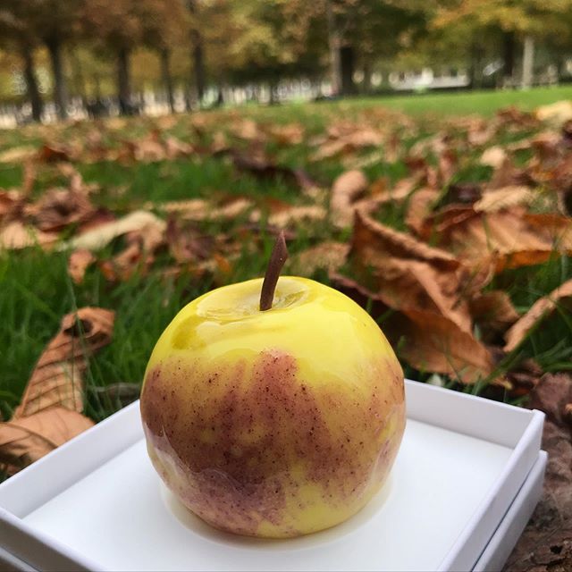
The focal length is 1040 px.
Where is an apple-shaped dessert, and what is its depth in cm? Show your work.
Location: (273, 405)
Edges: (278, 241), (286, 536)
Apparent span = √((286 - 278)² + (536 - 241)²) = 295 px
Real span ≈ 8.0 cm
Distance = focal length · real span / apparent span = 1040 · 8.0 / 295 = 28.2 cm
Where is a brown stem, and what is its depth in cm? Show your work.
Location: (273, 272)
Edges: (263, 311), (283, 231)
Apparent span = √((283 - 263)² + (311 - 231)²) = 82 px
Real span ≈ 2.3 cm
Distance = focal length · real span / apparent span = 1040 · 2.3 / 82 = 29.2 cm
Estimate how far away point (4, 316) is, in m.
0.432
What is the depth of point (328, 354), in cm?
28.0
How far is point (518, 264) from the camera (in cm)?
43.3
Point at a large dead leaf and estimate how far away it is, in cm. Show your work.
Location: (424, 337)
Edges: (330, 276), (500, 382)
Apparent span = √((500 - 330)² + (382 - 276)²) = 200 px
Real span ≈ 7.4 cm
Distance = focal length · real span / apparent span = 1040 · 7.4 / 200 = 38.5 cm
